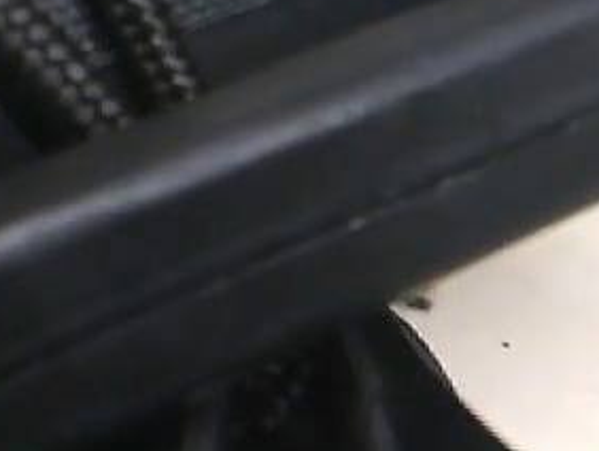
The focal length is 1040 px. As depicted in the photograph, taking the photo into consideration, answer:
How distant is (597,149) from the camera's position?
9.0 cm

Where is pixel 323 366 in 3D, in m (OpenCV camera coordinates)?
(0.002, 0.014, 0.109)

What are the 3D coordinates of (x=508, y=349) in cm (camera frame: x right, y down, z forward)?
(5.2, 3.1, 27.0)

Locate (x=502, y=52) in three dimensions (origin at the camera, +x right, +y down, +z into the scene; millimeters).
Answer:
(16, -14, 85)

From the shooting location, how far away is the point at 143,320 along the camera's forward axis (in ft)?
0.26

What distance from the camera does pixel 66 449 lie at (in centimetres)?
8.2

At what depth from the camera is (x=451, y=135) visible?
0.09m

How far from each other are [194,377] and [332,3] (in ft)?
0.12

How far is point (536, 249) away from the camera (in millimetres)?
278

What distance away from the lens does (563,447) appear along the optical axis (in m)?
0.27

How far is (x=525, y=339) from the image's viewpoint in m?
0.27

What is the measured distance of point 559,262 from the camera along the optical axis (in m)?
0.28

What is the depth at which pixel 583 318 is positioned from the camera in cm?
27.7
